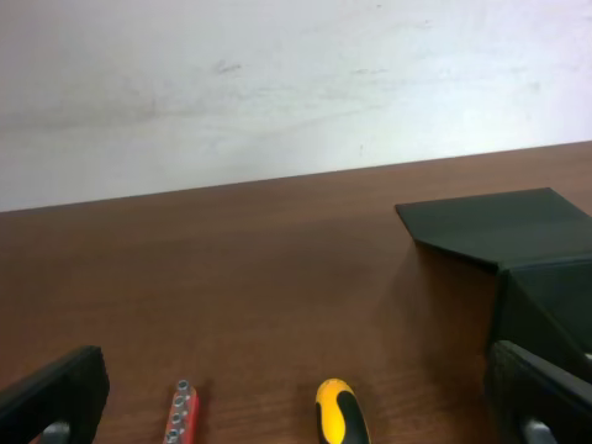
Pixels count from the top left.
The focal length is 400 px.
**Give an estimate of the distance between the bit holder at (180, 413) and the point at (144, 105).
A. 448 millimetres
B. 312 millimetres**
A.

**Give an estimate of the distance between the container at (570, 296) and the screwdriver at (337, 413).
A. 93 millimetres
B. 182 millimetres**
B.

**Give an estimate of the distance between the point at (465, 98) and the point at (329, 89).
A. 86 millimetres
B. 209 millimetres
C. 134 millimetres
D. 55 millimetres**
B.

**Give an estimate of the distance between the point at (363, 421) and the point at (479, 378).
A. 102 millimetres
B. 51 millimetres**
A.

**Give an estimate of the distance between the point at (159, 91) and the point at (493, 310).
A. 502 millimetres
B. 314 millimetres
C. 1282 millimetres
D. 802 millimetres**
A.

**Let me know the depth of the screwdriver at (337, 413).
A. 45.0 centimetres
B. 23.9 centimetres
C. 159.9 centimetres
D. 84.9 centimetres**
B.

